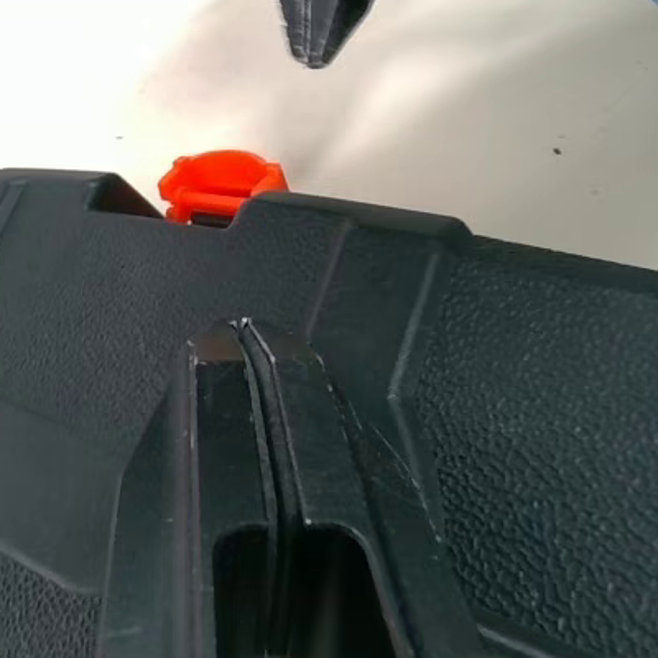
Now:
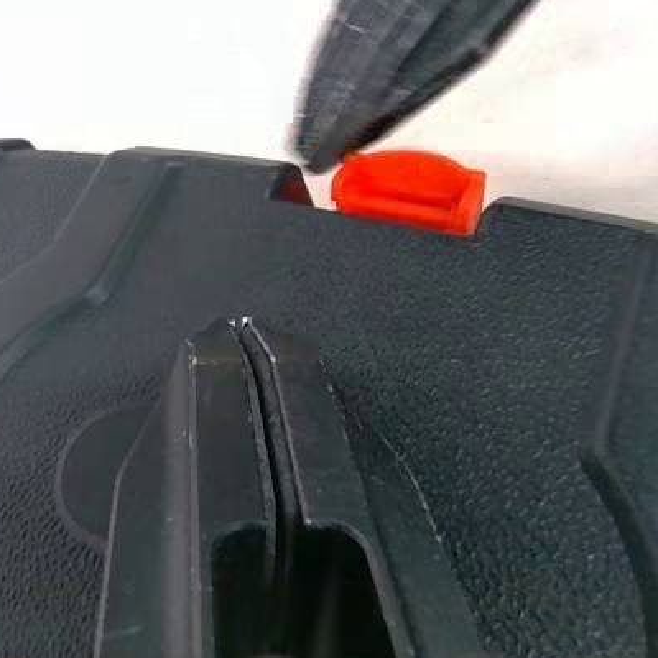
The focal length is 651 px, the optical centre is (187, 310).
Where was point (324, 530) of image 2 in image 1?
on the gripper
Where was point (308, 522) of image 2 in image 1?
on the gripper
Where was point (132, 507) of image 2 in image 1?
on the gripper
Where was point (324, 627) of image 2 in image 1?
on the gripper
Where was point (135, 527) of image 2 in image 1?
on the gripper
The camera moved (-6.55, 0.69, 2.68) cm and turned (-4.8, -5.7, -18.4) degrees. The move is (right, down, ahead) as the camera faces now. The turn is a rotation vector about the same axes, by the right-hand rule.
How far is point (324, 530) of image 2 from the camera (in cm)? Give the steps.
Match in image 1: it moves with the camera, so can't triangulate
Depth by eye ≈ 5.8 cm
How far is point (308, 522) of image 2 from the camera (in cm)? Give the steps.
Match in image 1: it moves with the camera, so can't triangulate
Depth by eye ≈ 5.8 cm
